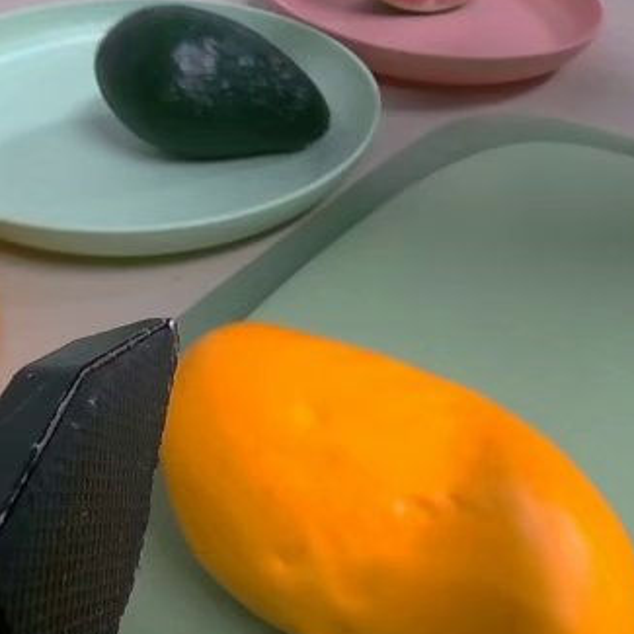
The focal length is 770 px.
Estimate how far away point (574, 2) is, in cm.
43.2
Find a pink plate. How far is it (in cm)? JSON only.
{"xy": [535, 14], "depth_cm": 44.3}
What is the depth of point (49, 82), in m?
0.33
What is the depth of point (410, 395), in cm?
14.4
